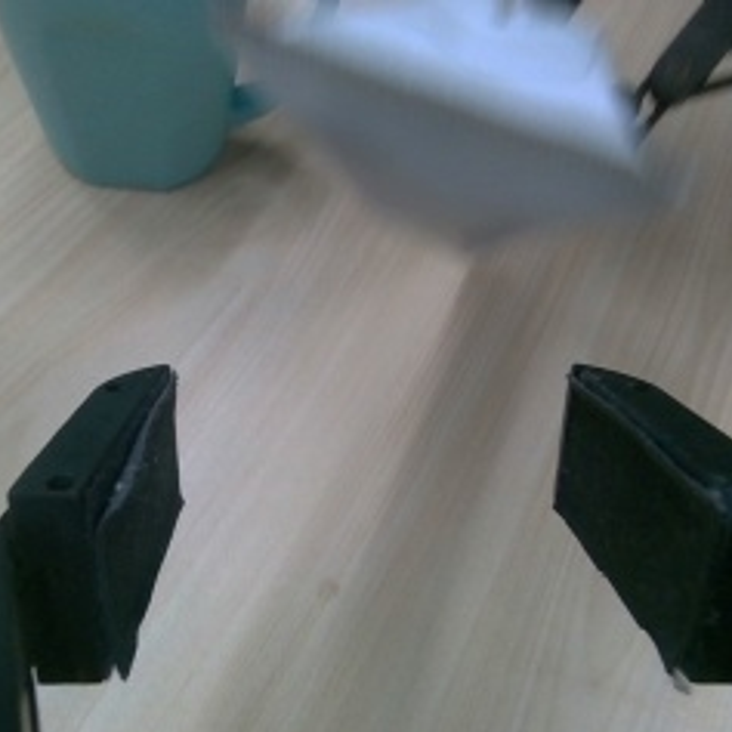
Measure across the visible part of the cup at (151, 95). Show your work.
Real size ~ 7.9 cm
Opposite edges: (29, 95), (248, 95)
Size in the image = 248 - 29 = 219 px
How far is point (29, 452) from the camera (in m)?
0.21
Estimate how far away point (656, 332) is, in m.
0.26
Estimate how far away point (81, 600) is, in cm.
7.0
